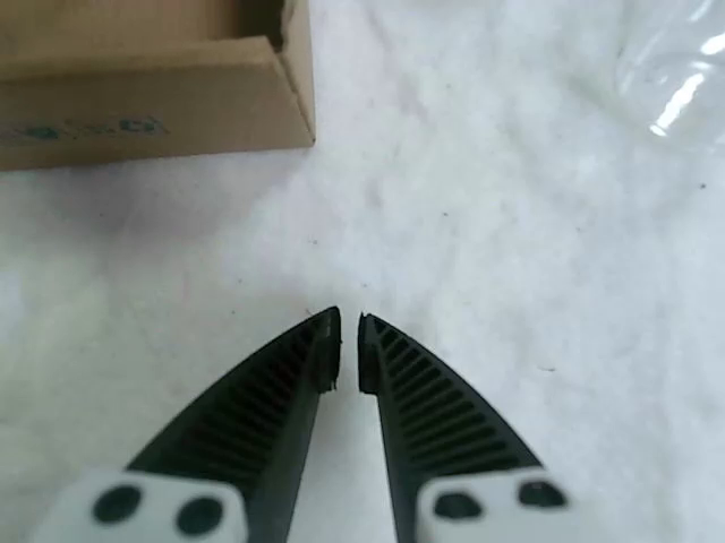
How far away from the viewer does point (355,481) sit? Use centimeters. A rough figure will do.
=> Estimated at 15 cm.
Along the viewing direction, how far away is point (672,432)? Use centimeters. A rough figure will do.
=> That's 14 cm.
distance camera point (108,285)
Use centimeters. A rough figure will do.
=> It's 16 cm away.
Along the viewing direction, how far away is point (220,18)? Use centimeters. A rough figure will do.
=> About 17 cm from the camera.
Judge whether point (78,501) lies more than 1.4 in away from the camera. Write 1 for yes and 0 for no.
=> 1
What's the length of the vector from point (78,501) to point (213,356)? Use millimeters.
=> Just about 87 mm.
